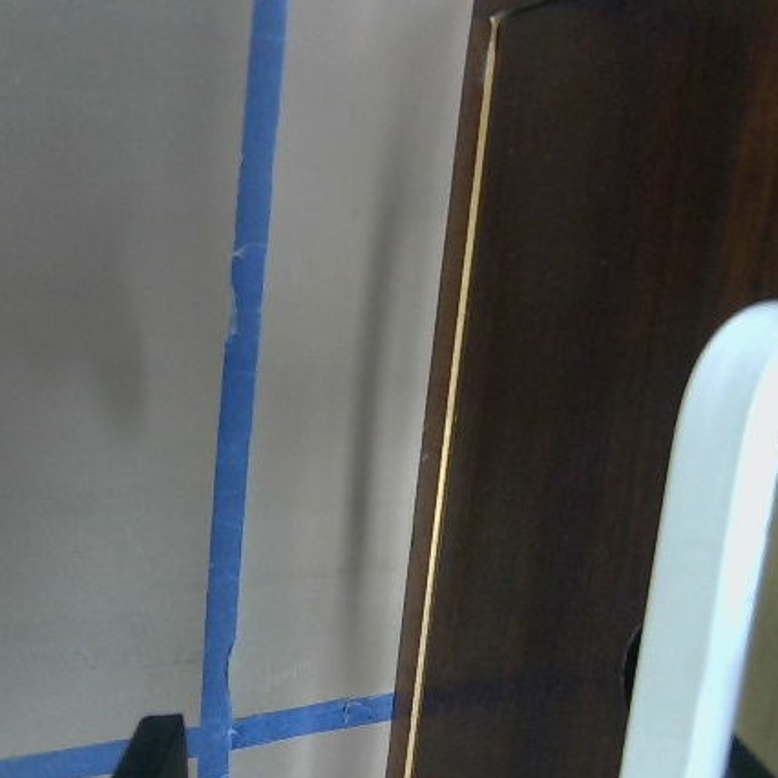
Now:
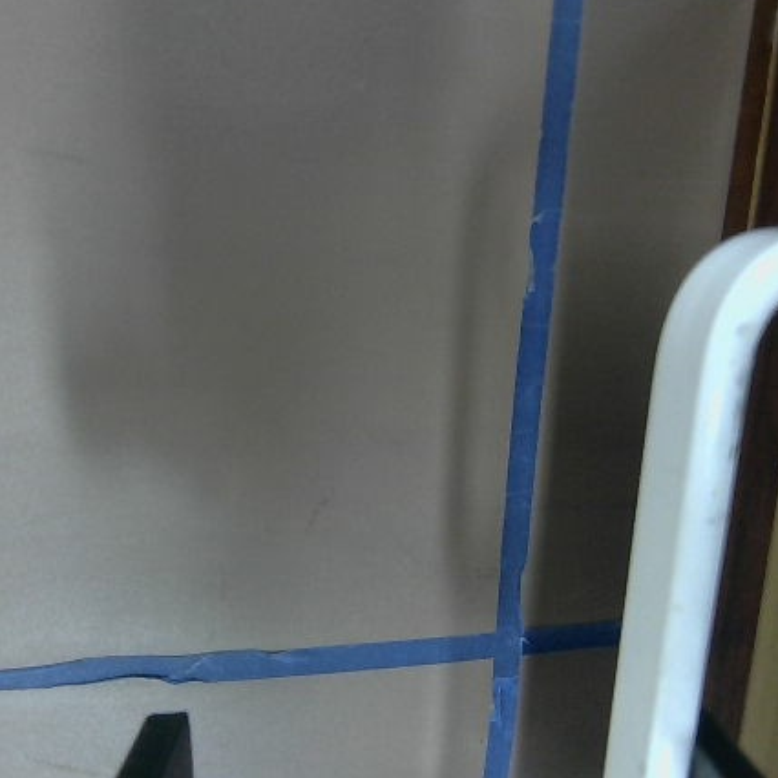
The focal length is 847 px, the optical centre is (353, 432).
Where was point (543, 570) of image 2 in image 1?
[254, 651]
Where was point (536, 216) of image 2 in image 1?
[237, 250]
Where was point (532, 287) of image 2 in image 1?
[235, 329]
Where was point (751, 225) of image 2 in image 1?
[466, 273]
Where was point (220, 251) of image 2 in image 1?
out of view
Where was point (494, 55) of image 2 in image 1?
[185, 63]
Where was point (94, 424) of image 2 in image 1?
out of view
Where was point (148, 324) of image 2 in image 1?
out of view
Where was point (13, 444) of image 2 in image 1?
out of view
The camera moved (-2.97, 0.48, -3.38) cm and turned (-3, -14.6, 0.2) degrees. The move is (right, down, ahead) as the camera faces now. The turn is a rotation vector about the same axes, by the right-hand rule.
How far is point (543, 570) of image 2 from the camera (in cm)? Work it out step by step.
Same point in image 1: (254, 651)
Lens distortion: small
Corrected for the turn = (254, 651) rotated by (3, 14.6, -0.2) degrees = (472, 605)
Shift in x = 472 - 543 = -71 px
Pixels from centre = 472 - 353 = 119 px
Depth = (focal length × move right - pixels from centre × move ahead) / shift = (847 × (-2.97) - 119 × (-3.38)) / (-71) = (-2515.59 - (-402.22)) / (-71) = -2113.37 / (-71) = 29.8 cm
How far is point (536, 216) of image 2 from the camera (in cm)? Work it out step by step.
Same point in image 1: (237, 250)
Lens distortion: small
Corrected for the turn = (237, 250) rotated by (3, 14.6, -0.2) degrees = (453, 203)
Shift in x = 453 - 536 = -83 px
Pixels from centre = 453 - 353 = 100 px
Depth = (focal length × move right - pixels from centre × move ahead) / shift = (847 × (-2.97) - 100 × (-3.38)) / (-83) = (-2515.59 - (-338)) / (-83) = -2177.59 / (-83) = 26.2 cm
